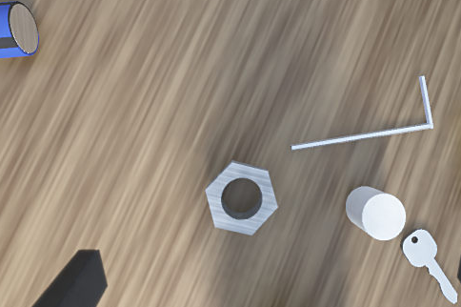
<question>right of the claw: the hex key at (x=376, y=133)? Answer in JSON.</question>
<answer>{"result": true}</answer>
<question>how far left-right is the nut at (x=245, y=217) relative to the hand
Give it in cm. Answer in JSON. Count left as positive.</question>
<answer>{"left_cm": 1.6}</answer>
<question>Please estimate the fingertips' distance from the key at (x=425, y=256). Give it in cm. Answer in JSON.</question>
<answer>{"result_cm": 15.2}</answer>
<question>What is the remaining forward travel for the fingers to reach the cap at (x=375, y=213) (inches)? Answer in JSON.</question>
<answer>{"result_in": 3.2}</answer>
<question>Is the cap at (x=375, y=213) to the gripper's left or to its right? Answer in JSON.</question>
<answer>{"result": "right"}</answer>
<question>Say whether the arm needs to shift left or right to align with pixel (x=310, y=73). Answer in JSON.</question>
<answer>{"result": "right"}</answer>
